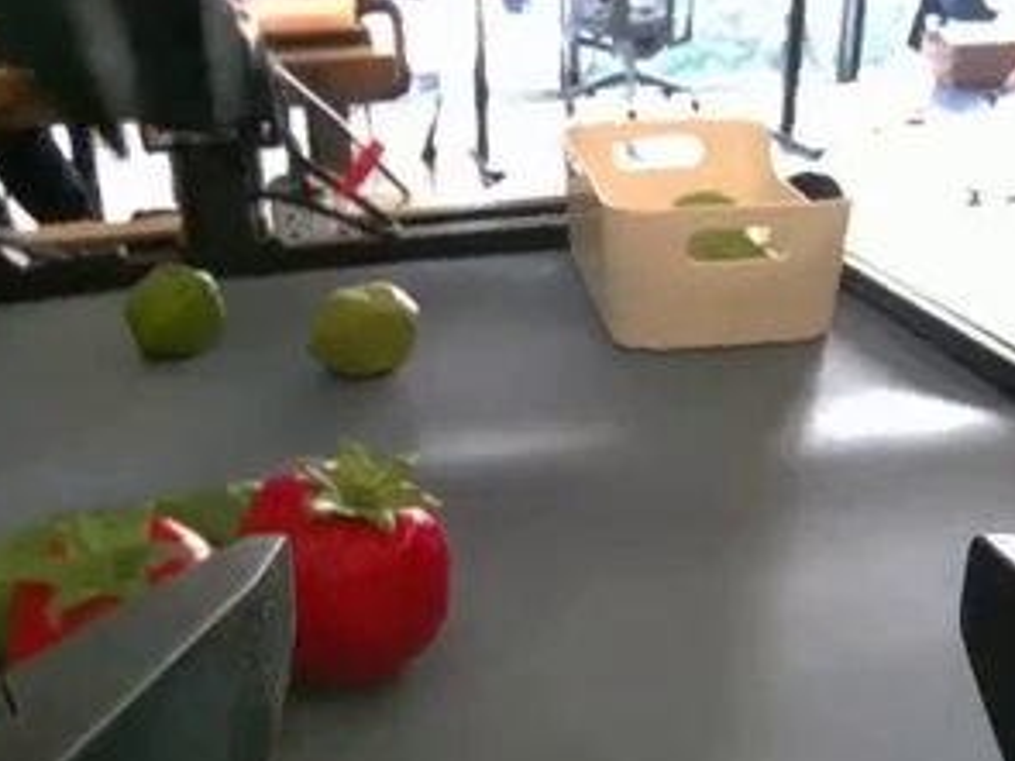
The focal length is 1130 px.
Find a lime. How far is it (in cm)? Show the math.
Pixel: (369, 315)
Edges: (314, 330), (414, 330)
Span in the image = 414 - 314 = 100 px
True span ~ 5.0 cm
Distance from the camera = focal length * true span / span in the image = 1130 * 5.0 / 100 = 56.5 cm
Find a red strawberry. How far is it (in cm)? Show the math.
Pixel: (345, 504)
Edges: (319, 462), (394, 673)
Span in the image = sqrt((394 - 319)**2 + (673 - 462)**2) = 224 px
True span ~ 6.5 cm
Distance from the camera = focal length * true span / span in the image = 1130 * 6.5 / 224 = 32.8 cm
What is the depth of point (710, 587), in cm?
40.5
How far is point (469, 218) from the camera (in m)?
0.809
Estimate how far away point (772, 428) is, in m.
0.519
